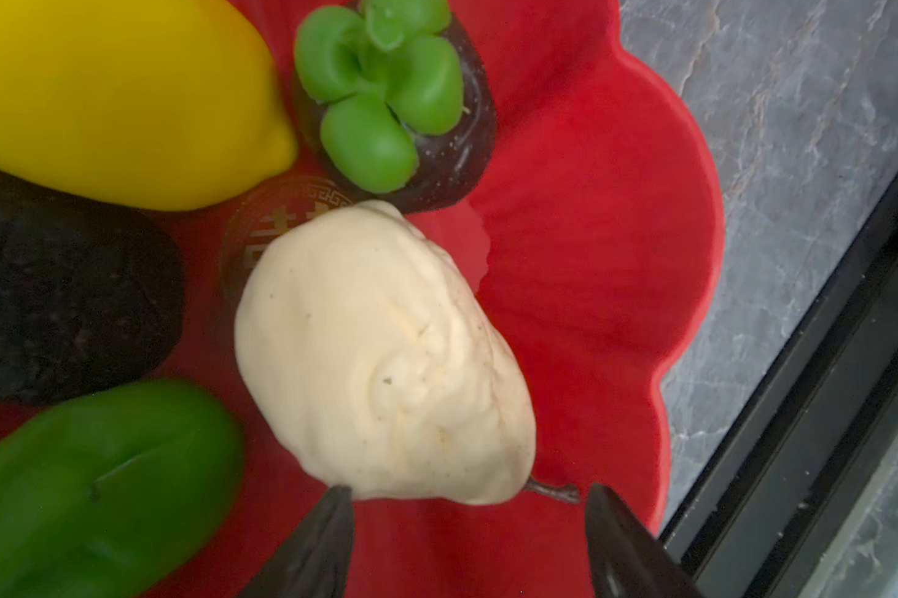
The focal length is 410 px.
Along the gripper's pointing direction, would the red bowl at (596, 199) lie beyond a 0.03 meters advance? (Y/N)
Y
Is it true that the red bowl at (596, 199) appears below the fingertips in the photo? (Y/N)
N
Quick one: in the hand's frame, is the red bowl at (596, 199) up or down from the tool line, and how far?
up by 0.045 meters
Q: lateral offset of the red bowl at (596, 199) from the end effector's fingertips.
right by 0.041 meters
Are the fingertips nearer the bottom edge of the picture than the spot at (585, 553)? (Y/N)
N
